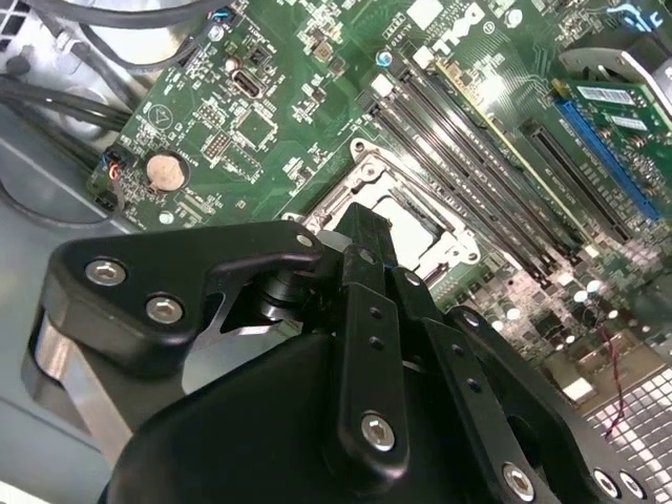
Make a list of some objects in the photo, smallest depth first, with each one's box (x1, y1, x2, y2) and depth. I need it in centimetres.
1. green expansion card: [561, 81, 672, 207], 16.5 cm
2. black cable: [0, 180, 125, 229], 19.1 cm
3. black cable: [80, 23, 212, 75], 19.6 cm
4. black cable: [0, 78, 131, 123], 21.3 cm
5. black cable: [35, 5, 142, 110], 22.2 cm
6. black cable: [35, 101, 125, 132], 22.2 cm
7. green motherboard: [111, 0, 672, 359], 22.7 cm
8. black cable: [0, 98, 101, 173], 23.4 cm

